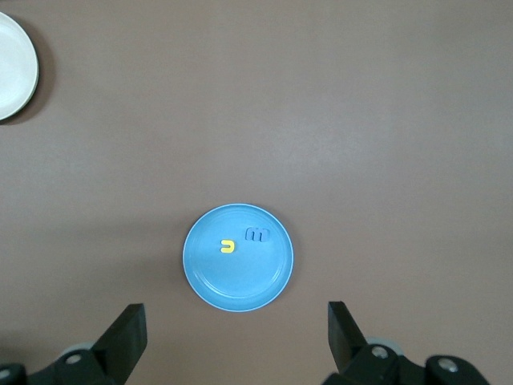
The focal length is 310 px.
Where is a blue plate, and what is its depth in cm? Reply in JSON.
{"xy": [237, 249], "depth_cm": 57.3}
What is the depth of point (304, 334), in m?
0.588
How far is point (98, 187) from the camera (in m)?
0.573
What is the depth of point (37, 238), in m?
0.577
